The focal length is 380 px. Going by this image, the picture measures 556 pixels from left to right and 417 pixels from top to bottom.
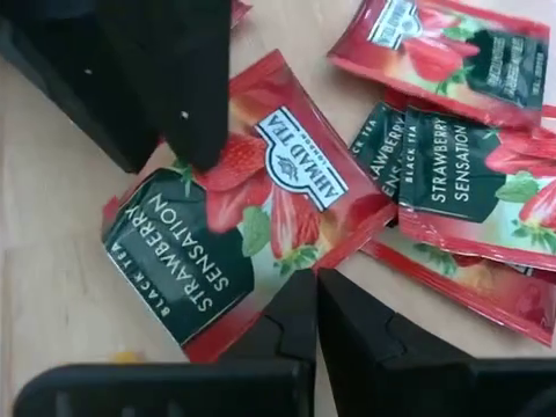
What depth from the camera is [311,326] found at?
70 mm

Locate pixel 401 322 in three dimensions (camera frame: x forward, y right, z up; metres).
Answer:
(0.070, 0.023, -0.021)

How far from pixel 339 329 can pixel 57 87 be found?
9.7 cm

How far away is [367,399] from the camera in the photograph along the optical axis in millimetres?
62

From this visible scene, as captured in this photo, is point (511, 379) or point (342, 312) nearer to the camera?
point (511, 379)

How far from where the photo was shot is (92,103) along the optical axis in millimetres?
105

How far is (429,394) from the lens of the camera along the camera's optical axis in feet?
0.138

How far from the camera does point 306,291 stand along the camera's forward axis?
0.285 feet

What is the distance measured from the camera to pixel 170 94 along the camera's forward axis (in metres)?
0.102

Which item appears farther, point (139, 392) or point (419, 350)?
point (419, 350)

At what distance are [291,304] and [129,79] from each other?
0.079 meters

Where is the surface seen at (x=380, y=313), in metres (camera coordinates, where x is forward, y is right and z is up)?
(0.074, 0.020, -0.021)

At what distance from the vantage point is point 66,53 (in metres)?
0.103

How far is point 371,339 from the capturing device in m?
0.063

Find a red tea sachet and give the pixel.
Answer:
(239,220)

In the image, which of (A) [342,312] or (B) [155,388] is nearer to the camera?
(B) [155,388]

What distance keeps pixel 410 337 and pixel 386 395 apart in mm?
13
